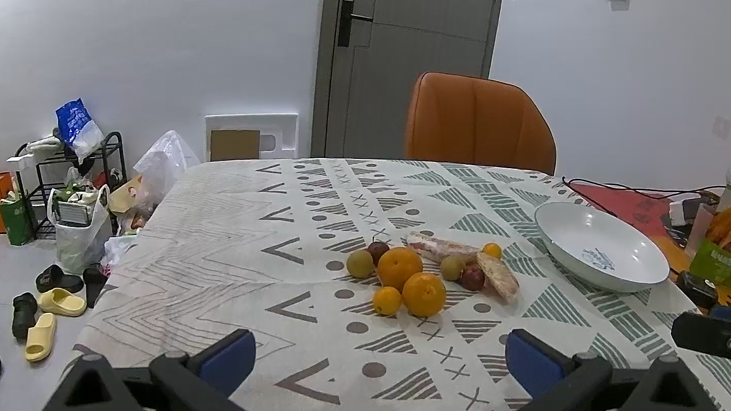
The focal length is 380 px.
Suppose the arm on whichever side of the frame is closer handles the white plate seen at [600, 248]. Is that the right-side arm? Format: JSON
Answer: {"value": "yes"}
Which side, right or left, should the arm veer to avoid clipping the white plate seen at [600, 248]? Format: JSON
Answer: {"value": "left"}
